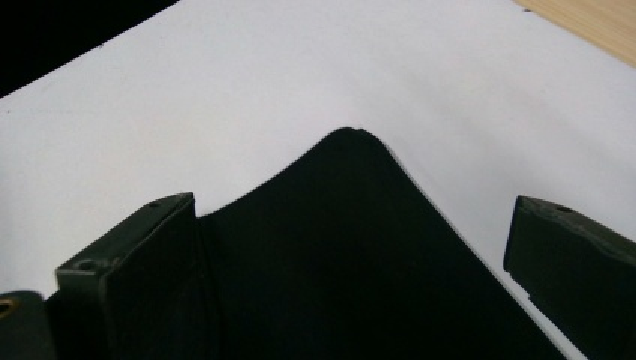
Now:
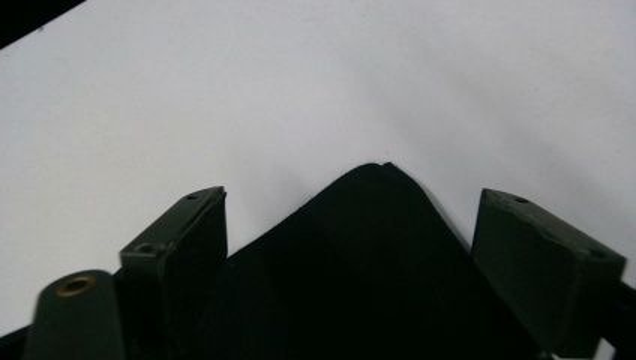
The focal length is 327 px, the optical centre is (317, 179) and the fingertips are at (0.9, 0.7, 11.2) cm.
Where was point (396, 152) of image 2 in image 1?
[367, 124]
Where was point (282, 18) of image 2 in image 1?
[287, 37]
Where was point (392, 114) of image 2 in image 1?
[364, 99]
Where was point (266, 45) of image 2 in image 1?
[274, 56]
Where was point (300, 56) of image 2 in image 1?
[299, 62]
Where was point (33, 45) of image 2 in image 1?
[96, 58]
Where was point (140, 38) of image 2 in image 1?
[179, 51]
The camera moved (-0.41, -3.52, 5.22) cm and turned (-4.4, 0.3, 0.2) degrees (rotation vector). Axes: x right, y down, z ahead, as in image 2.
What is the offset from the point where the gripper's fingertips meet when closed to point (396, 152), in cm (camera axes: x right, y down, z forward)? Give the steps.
Match in image 1: (367, 124)
Lens distortion: small
Without the rotation = (367, 124) rotated by (4.4, -0.3, -0.2) degrees = (366, 98)
Parallax in y = 98 - 152 = -54 px
Pixels from centre = 98 - 179 = -81 px
Depth = (focal length * move down - pixels from centre * move ahead) / parallax = (327 * (-3.52) - (-81) * 5.22) / (-54) = (-1151.04 - (-422.82)) / (-54) = -728.22 / (-54) = 13.5 cm
Right of the camera = (x - centre x) * depth / focal length = (396 - 317) * 13.5 / 327 = 3.3 cm
Down from the camera = (y - centre y) * depth / focal length = (152 - 179) * 13.5 / 327 = -1.1 cm
From the fingertips = (right, down, depth) - fingertips = (3.3, -1.1, 13.5) - (0.9, 0.7, 11.2) = (2.4, -1.8, 2.3) cm
Is that point where the fingertips would close? no
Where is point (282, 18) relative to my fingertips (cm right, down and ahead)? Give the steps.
Match in image 1: (287, 37)
Lens distortion: small, but the parallax is too slight for a reliable depth
Depth by eye ~ 17.2 cm
Right of the camera = (x - centre x) * depth / focal length = (282 - 317) * 17.2 / 327 = -1.8 cm
Down from the camera = (y - centre y) * depth / focal length = (18 - 179) * 17.2 / 327 = -8.5 cm
From the fingertips = (right, down, depth) - fingertips = (-1.8, -8.5, 17.2) - (0.9, 0.7, 11.2) = (-2.7, -9.2, 6.0) cm
Is that point where the fingertips would close? no
